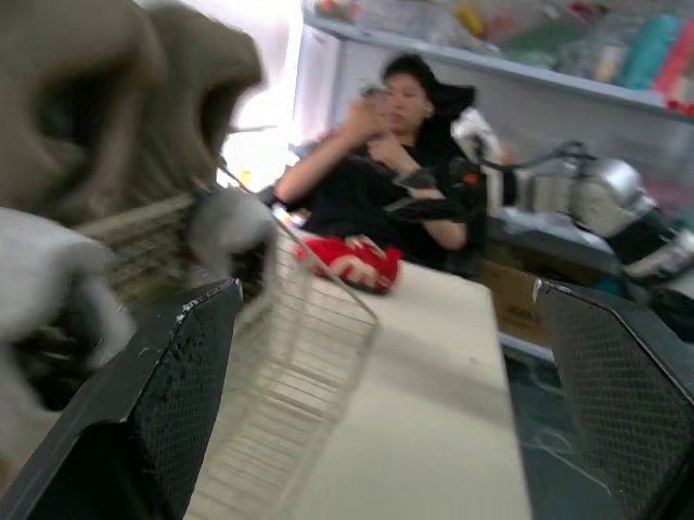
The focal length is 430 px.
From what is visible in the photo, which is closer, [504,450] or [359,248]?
[504,450]

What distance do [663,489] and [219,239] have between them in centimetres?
23.0

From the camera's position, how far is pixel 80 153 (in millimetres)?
198

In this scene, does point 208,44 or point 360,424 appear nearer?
point 208,44

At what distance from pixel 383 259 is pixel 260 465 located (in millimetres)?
362

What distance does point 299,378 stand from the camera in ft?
1.382

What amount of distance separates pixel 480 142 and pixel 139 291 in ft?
1.207

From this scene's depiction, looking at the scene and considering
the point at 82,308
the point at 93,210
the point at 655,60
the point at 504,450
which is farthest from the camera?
the point at 655,60

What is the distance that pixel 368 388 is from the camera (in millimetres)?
436

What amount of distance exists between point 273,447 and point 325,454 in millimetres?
43

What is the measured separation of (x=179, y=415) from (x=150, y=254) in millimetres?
215

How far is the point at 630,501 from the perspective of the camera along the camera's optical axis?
67 millimetres

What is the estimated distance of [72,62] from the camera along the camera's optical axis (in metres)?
0.163

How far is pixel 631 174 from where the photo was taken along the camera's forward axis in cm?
39.9

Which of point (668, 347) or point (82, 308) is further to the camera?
point (82, 308)

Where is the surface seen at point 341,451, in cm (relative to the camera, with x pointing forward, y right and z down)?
(35.3, -0.5, 16.1)

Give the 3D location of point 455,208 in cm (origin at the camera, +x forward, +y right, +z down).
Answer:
(46.0, 11.6, -5.2)

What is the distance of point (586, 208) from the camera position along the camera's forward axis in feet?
1.373

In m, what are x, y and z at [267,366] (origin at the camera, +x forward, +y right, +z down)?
(0.409, -0.077, 0.104)

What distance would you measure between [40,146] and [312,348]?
34.6 cm

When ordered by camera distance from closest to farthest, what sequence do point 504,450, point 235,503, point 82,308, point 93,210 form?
point 82,308 < point 93,210 < point 235,503 < point 504,450

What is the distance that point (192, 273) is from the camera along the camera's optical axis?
0.266m

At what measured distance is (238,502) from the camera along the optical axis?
28.8cm
